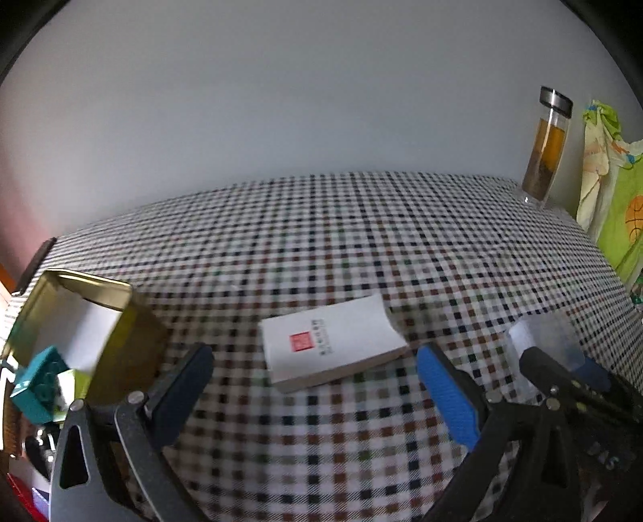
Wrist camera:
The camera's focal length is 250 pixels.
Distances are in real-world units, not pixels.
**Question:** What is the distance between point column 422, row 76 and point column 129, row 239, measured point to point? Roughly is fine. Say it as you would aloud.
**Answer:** forty-five centimetres

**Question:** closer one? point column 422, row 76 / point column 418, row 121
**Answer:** point column 422, row 76

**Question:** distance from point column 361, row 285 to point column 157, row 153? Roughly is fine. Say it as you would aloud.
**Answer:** thirty-four centimetres

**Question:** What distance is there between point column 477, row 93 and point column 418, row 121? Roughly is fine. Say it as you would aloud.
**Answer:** twelve centimetres

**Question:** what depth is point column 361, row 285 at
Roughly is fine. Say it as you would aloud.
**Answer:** nineteen centimetres

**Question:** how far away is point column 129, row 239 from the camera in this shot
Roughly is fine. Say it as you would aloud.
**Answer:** twenty-five centimetres

